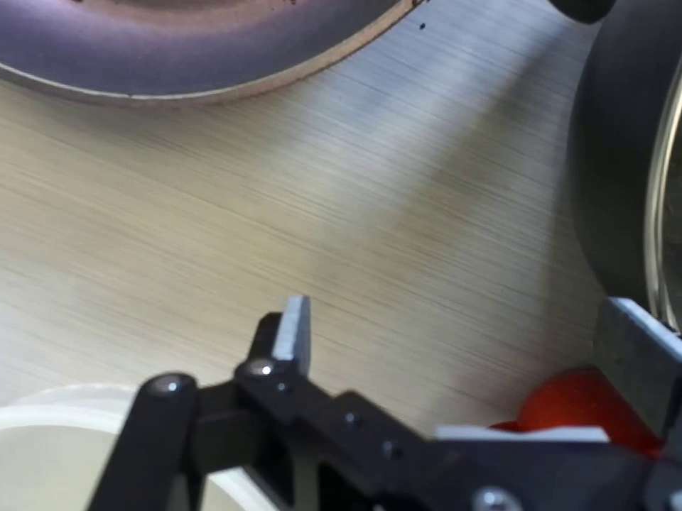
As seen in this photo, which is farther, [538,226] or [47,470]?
[47,470]

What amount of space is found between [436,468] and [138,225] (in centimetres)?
23.4

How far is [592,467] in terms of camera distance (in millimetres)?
89

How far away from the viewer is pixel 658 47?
150 millimetres

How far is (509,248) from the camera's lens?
265mm

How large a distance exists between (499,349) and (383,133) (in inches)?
5.17

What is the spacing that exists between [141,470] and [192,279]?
0.660 ft

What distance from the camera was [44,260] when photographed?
284mm

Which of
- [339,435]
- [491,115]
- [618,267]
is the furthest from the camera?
[491,115]

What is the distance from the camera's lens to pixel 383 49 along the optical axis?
0.242m

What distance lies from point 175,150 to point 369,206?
10.0 centimetres

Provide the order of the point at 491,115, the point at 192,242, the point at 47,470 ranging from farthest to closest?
the point at 47,470 > the point at 192,242 > the point at 491,115

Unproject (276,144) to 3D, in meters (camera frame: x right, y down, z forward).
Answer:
(-0.032, -0.055, 0.258)

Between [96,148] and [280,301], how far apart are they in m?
0.121

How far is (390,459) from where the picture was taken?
0.271ft

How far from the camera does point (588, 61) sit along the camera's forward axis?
0.197 meters

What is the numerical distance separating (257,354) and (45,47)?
180mm

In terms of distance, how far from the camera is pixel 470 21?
0.237 metres

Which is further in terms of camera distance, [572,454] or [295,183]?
[295,183]

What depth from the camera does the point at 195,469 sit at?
0.344 feet

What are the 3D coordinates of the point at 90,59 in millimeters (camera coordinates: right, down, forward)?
(-107, -84, 225)

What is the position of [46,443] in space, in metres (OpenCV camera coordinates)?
(-0.170, 0.109, 0.305)

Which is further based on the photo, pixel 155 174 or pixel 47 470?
pixel 47 470
